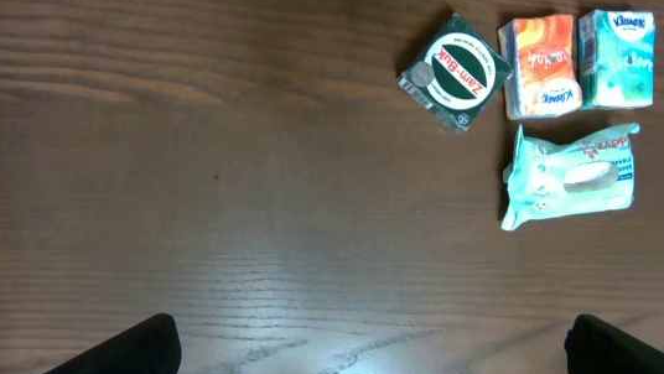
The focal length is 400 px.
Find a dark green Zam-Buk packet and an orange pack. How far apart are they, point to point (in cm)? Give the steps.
Dark green Zam-Buk packet: at (458, 72), depth ≈ 29.8 cm
Orange pack: at (535, 40), depth ≈ 29.9 cm
Difference in the image plane ≈ 6.3 cm
Depth difference = 29.9 - 29.8 = 0.1 cm
Distance = √(difference in the image plane² + depth difference²) = √(6.3² + 0.1²) = 6.3 cm
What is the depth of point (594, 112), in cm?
34.2
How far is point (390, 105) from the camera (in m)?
0.315
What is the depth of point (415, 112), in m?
0.319
